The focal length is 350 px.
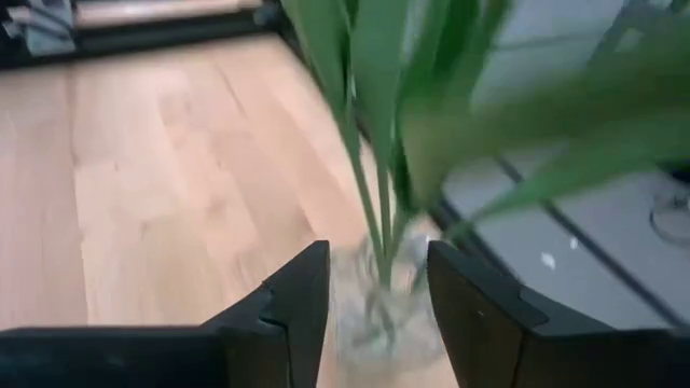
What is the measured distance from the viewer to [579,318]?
6.3 centimetres

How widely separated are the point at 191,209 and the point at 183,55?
0.967 ft

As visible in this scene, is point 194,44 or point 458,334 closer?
point 458,334

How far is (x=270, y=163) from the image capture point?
385 mm

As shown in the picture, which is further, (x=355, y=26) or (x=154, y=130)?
(x=154, y=130)

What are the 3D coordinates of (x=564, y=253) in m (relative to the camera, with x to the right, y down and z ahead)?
(0.892, 0.239, 1.419)

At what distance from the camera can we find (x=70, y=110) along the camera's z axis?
407 millimetres

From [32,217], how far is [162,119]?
0.539 ft

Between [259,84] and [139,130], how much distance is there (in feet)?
0.536

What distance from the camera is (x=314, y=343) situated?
0.085m

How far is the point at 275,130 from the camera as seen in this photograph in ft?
1.381

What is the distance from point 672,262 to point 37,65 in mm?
2084

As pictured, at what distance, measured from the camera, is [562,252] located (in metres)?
1.421

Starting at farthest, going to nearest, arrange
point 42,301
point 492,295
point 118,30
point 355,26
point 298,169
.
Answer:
point 118,30
point 298,169
point 42,301
point 355,26
point 492,295

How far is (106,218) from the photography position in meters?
0.317

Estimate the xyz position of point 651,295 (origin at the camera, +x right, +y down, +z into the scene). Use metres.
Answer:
(1.178, 0.388, 1.334)

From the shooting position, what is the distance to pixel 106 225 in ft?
1.024

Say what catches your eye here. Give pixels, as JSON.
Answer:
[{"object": "vase", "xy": [376, 313]}, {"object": "green stems", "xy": [368, 207]}]
